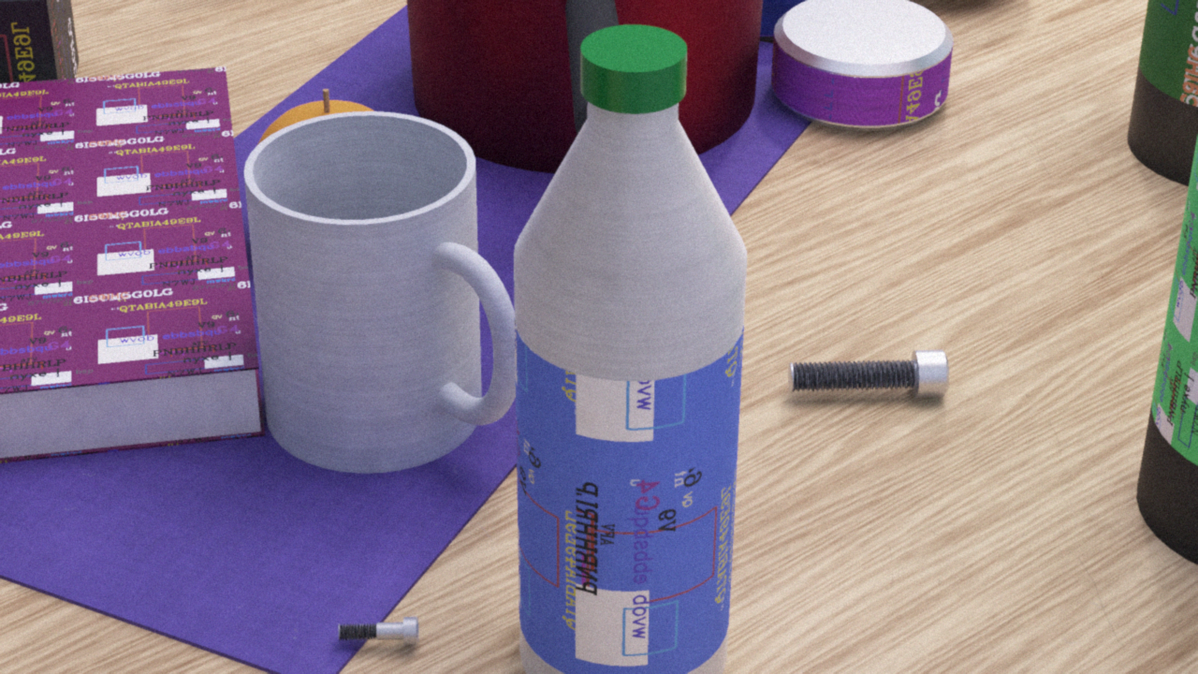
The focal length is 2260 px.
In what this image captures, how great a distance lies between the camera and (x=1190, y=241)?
758 mm

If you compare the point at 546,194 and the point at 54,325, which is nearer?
the point at 546,194

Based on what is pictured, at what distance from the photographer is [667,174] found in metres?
0.64

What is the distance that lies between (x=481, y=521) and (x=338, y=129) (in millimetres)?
157

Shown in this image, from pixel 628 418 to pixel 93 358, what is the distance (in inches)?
10.49

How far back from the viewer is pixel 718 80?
1.03 meters

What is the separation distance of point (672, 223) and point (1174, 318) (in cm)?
22.3

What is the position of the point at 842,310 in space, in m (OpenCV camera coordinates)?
(0.101, -0.011, 0.936)

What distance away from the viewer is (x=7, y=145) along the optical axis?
979 mm

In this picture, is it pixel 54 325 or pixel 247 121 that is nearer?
pixel 54 325

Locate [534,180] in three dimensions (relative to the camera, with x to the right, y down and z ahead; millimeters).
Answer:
(-29, -71, 1021)

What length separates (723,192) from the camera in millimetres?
1013

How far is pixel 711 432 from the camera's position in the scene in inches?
26.78

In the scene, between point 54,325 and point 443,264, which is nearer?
point 443,264

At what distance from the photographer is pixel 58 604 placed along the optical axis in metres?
0.78

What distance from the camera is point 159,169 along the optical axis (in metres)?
0.96

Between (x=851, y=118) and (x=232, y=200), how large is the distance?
0.30 meters
